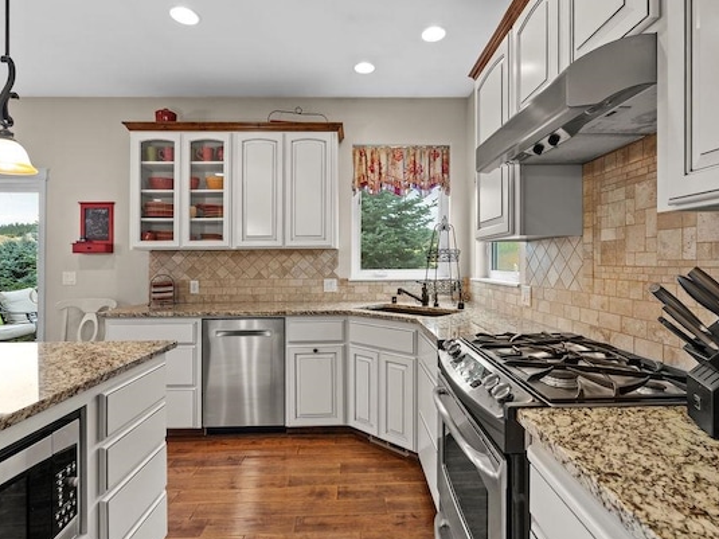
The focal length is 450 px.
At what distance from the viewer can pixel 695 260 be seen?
4.30 feet

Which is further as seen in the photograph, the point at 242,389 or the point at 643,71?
the point at 242,389

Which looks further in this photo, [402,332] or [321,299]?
[321,299]

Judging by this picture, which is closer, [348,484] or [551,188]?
[551,188]

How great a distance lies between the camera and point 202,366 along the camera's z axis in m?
3.18

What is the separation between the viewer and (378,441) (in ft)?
9.74

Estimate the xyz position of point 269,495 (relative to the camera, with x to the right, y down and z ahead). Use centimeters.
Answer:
(-47, 118, 237)

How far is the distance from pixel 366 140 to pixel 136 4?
6.14 ft

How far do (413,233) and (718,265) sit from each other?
2750mm

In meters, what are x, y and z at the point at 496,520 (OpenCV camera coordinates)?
(0.34, 0.62, 1.10)

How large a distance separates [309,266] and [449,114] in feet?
5.80

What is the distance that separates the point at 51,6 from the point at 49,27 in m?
0.28

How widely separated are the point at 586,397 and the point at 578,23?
110 centimetres

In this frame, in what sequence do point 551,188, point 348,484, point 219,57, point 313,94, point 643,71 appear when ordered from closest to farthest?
point 643,71
point 551,188
point 348,484
point 219,57
point 313,94

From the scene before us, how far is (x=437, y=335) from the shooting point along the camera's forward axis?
2.03 meters

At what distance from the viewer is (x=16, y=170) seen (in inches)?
82.2

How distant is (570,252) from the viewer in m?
2.08

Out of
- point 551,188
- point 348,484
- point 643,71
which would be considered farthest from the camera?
point 348,484

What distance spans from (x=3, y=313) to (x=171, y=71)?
265 cm

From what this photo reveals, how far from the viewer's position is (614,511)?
0.63 meters

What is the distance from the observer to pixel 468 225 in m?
3.81

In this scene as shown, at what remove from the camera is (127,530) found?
5.02 ft

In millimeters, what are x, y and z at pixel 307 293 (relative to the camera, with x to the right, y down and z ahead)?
(-439, 204, 3816)
